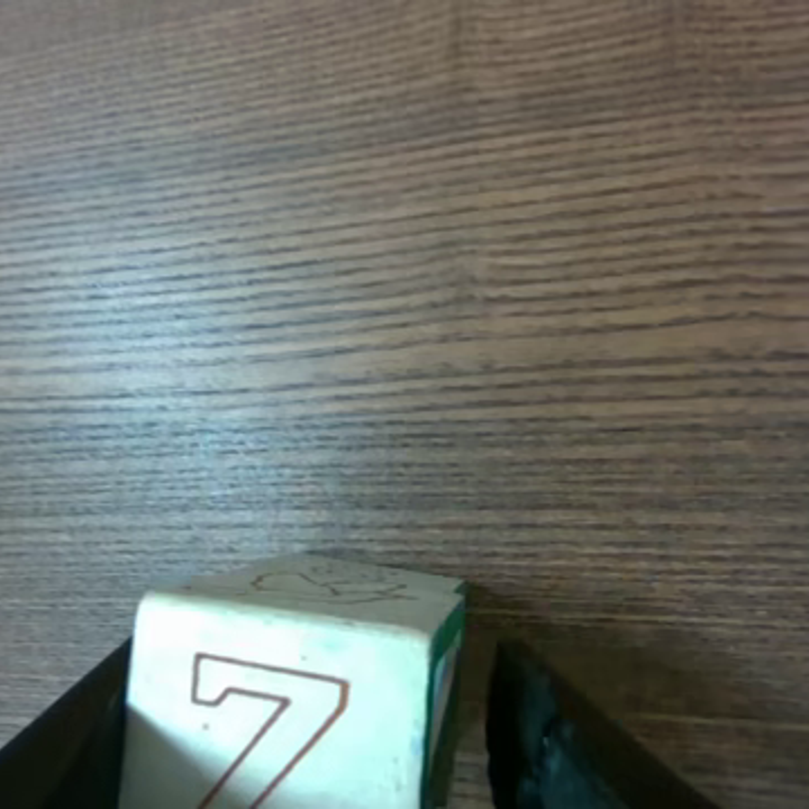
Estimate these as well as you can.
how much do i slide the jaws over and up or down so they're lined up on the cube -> 0 cm left, 2 cm up
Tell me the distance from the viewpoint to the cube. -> around 7 cm
